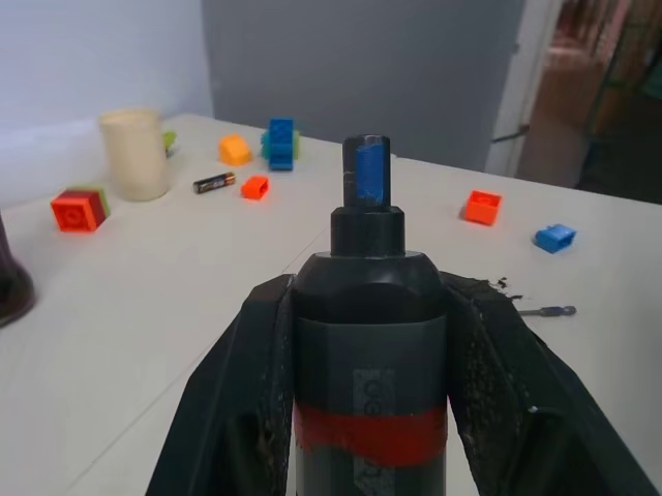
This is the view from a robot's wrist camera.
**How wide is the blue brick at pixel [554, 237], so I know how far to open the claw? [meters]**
0.034

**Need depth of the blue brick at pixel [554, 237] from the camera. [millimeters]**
367

